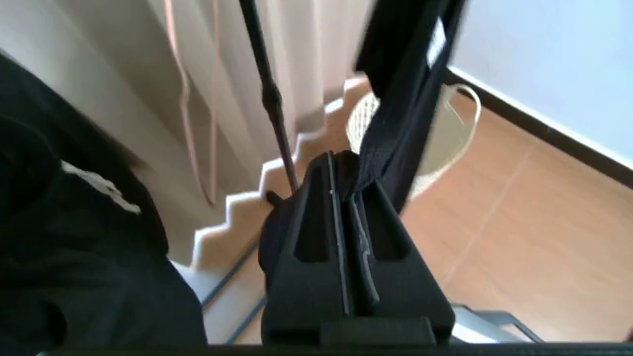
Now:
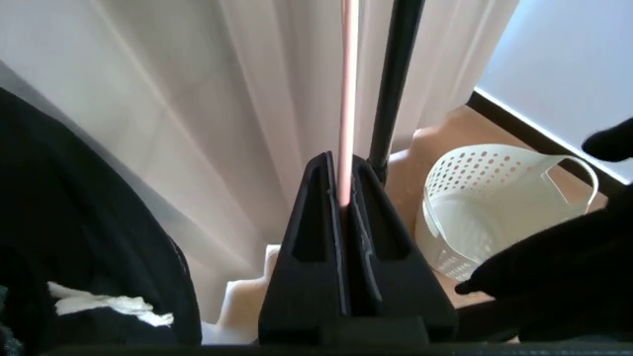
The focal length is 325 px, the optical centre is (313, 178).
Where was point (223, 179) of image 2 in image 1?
[172, 134]
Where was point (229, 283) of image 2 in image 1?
[197, 232]
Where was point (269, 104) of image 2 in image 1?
[198, 62]
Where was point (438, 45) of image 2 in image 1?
[346, 0]
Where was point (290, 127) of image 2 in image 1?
[224, 83]
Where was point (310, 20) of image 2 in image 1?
out of view
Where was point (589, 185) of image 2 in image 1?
[494, 111]
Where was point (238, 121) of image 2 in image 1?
[174, 78]
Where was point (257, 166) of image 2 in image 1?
[200, 119]
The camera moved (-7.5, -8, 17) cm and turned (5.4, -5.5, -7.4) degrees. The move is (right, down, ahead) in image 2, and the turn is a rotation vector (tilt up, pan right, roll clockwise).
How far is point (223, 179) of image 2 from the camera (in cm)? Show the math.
Match in image 1: (172, 134)
Lens distortion: small
With the camera's turn undone = (172, 134) rotated by (-5.4, 5.5, 7.4) degrees = (213, 151)
Parallax in y = 151 − 179 = -28 px
Pixels from centre = 151 − 178 = -27 px
Depth = (focal length × move down − pixels from centre × move ahead) ÷ parallax = (325 × (-8) − (-27) × 17) ÷ (-28) = (-2600 − (-459)) ÷ (-28) = -2141 ÷ (-28) = 76.5 cm
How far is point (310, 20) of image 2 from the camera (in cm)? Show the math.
Match in image 1: out of view, so can't triangulate
Depth by eye ≈ 55.0 cm
